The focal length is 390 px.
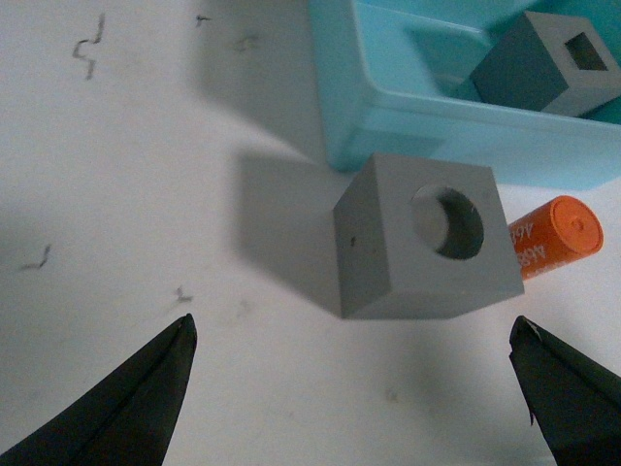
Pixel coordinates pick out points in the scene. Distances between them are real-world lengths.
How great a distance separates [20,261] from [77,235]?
0.112 feet

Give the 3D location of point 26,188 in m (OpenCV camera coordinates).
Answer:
(-0.189, -0.033, 0.256)

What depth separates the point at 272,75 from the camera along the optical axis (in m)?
0.357

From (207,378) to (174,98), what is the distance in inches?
8.72

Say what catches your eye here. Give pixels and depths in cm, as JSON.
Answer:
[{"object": "cylinder", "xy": [554, 236], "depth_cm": 26.4}, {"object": "round-hole cube", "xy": [423, 237], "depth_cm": 23.0}]

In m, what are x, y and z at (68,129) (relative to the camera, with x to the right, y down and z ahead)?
(-0.178, -0.080, 0.282)

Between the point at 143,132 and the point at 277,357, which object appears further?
the point at 143,132

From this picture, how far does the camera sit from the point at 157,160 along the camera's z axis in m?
0.290

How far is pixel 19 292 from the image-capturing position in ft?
0.752

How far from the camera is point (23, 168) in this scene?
261 mm

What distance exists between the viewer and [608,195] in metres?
0.413

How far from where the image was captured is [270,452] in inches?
8.97

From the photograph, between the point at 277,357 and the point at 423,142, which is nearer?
the point at 277,357

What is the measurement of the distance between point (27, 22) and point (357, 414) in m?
0.392

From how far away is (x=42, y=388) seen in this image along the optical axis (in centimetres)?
21.2

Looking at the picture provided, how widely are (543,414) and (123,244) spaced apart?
0.249m

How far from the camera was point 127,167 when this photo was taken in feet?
0.923

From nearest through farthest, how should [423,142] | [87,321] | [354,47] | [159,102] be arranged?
[87,321], [354,47], [423,142], [159,102]
